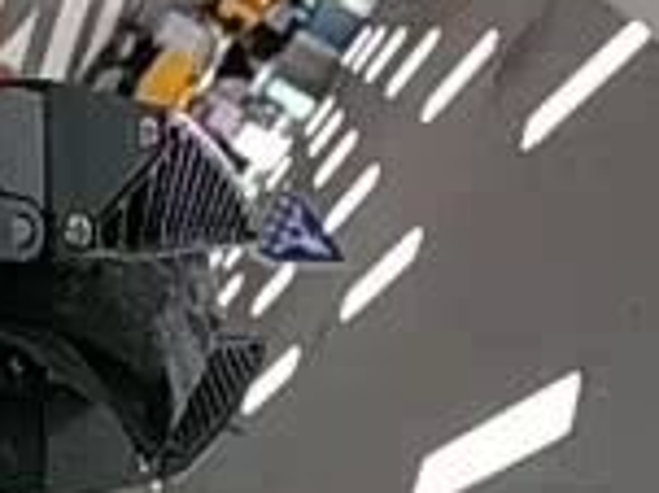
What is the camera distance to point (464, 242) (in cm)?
552.1

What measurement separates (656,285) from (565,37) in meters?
3.044

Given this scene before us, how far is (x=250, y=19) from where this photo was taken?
417.79 inches

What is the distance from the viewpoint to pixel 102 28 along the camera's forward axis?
25.983 feet

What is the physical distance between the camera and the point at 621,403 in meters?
3.050

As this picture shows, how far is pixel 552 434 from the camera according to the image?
11.058 ft

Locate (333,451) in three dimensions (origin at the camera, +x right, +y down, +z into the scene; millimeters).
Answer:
(39, 1192, 5580)

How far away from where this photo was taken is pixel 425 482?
4148 mm

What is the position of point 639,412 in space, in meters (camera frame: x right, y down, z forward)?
(0.998, 0.540, 2.932)

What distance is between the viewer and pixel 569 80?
17.482 feet

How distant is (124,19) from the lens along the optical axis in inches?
346.71

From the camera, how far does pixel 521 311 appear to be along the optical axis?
4247mm

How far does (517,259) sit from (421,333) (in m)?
0.903

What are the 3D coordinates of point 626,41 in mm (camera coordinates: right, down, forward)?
(1550, -1093, 4828)
